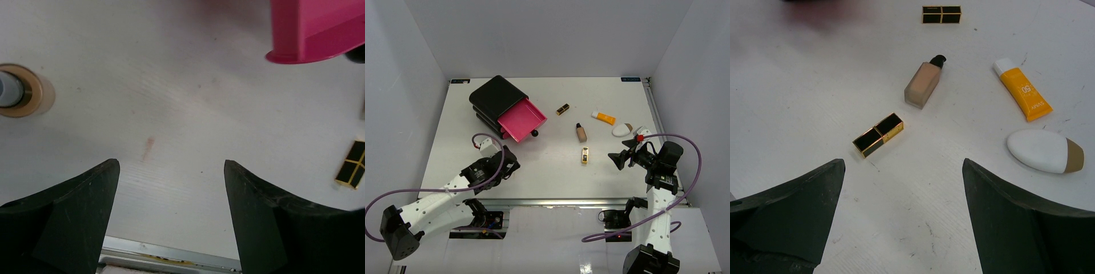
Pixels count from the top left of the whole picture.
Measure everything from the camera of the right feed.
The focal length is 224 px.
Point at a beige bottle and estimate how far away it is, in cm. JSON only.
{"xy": [922, 84], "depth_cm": 33.9}
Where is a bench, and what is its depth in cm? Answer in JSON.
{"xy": [798, 85], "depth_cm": 37.6}
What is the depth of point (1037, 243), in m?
0.063
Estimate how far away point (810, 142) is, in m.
0.332
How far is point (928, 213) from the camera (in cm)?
29.0
